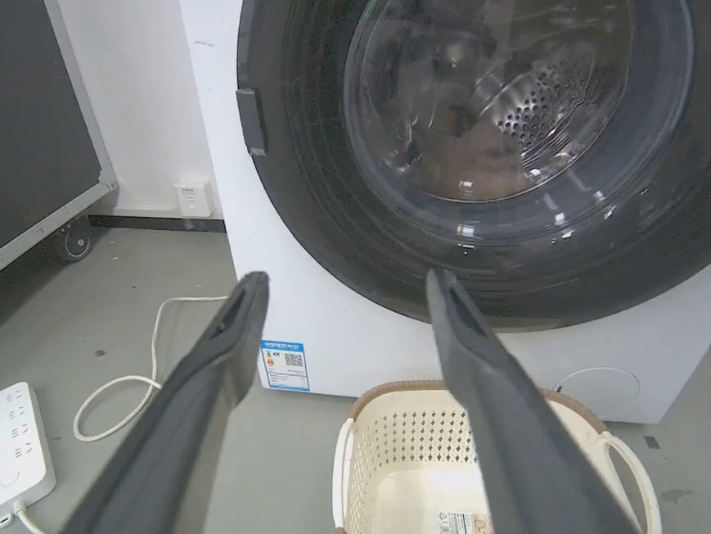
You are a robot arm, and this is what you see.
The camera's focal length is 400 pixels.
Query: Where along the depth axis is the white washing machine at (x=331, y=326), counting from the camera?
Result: 56.0 cm.
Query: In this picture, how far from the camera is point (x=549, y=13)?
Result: 34.4 cm.
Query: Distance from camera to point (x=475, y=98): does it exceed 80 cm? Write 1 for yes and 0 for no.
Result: 0
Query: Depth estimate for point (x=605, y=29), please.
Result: 34.1 cm.
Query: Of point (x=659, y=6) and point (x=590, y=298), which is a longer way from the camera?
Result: Point (x=590, y=298).
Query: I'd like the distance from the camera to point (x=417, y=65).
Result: 39.0 cm.
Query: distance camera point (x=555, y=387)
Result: 56.0 cm.
